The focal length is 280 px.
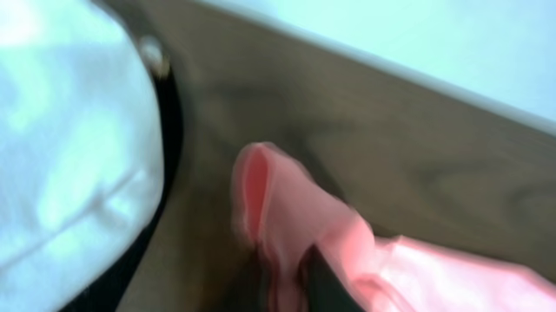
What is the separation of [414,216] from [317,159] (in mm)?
87

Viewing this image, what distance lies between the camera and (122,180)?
0.360 ft

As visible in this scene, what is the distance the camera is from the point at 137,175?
114mm

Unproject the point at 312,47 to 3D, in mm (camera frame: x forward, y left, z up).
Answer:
(248, -28, 96)

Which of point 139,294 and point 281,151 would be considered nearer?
point 139,294

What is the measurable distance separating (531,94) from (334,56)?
0.191 metres

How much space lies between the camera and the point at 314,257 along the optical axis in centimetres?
7.8

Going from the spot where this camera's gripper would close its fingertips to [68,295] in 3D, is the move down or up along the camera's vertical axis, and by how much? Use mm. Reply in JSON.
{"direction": "down", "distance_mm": 20}

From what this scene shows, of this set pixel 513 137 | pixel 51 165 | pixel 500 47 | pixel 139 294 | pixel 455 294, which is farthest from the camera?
pixel 513 137

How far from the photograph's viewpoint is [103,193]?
10.6cm

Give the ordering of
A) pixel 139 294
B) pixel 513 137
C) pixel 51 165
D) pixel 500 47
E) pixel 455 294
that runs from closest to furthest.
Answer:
pixel 51 165 < pixel 139 294 < pixel 455 294 < pixel 500 47 < pixel 513 137

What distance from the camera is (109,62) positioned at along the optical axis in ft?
0.377

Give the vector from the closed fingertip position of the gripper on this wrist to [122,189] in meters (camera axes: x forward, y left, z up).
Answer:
(0.016, 0.062, 0.021)

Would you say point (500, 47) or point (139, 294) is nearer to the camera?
point (139, 294)

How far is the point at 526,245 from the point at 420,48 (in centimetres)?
18.8

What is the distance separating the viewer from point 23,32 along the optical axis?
98 millimetres

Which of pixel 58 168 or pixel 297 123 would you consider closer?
pixel 58 168

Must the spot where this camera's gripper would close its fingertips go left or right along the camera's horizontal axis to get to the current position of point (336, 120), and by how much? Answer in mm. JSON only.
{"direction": "right", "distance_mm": 46}

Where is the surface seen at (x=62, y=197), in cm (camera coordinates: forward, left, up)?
(9.4, 7.4, -1.4)

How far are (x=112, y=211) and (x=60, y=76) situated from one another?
0.177ft

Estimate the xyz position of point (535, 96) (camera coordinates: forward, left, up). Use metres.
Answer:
(0.264, -0.242, 0.057)

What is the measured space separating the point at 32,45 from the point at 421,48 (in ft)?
0.850

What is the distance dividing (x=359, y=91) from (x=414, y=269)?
14.6 cm

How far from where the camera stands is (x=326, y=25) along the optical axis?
0.239 meters

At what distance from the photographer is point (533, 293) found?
0.708 ft

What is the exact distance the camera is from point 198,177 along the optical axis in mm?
181

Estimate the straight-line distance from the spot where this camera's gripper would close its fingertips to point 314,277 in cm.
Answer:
2.9
